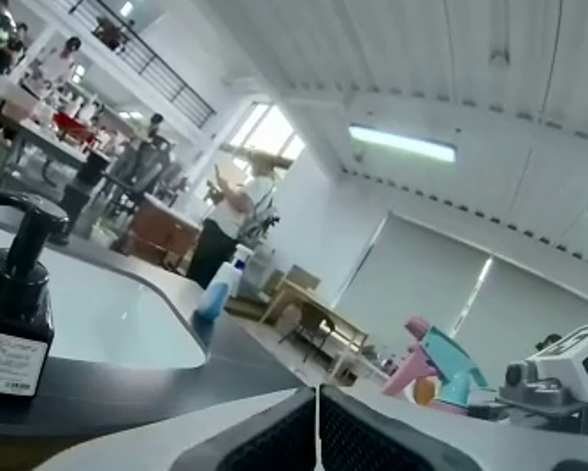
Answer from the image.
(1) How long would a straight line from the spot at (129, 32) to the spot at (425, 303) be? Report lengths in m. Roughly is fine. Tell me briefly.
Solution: ~8.2m
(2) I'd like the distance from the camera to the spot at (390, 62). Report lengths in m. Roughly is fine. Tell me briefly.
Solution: Depth: 2.1m.
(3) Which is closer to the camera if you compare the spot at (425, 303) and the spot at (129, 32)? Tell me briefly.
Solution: The spot at (425, 303), I think.
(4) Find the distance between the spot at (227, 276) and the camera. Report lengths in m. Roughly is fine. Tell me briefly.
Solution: Depth: 0.5m.
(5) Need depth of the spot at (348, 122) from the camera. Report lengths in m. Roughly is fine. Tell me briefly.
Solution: That's 3.3m.
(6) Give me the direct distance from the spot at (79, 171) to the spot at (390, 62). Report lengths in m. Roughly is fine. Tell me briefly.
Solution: About 2.5m.
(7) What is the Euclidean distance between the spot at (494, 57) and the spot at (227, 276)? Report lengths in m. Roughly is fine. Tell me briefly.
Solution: About 2.2m.
